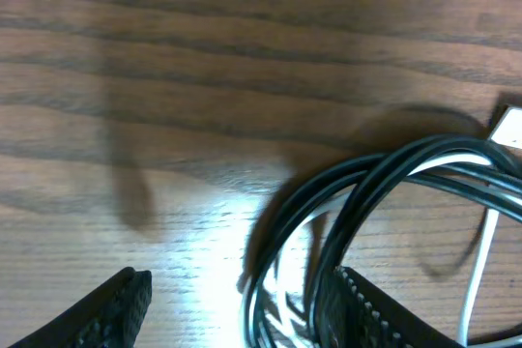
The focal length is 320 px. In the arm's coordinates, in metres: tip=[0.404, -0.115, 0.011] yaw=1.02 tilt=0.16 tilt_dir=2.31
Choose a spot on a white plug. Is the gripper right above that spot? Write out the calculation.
White plug: at (518, 133)
Going straight down, the gripper lands at: (233, 250)
Gap right in the image ≈ 0.094 m
Gap up in the image ≈ 0.044 m
Image right, in the arm's axes = (cos(yaw), sin(yaw)) = (cos(1.02), sin(1.02)) = (0.523, 0.852)
Image up, in the arm's axes = (-sin(yaw), cos(yaw)) = (-0.852, 0.523)
Move = gap right × image right + gap up × image up = 0.094 × (0.523, 0.852) + 0.044 × (-0.852, 0.523) = (0.012, 0.103) m
Target = tip + move = (0.404, -0.115) + (0.012, 0.103) = (0.416, -0.012) m
Length of the move = √(0.012² + 0.103²) = 0.104 m
Lined up (within 0.02 m)? 0.104 ≥ 0.02, so no
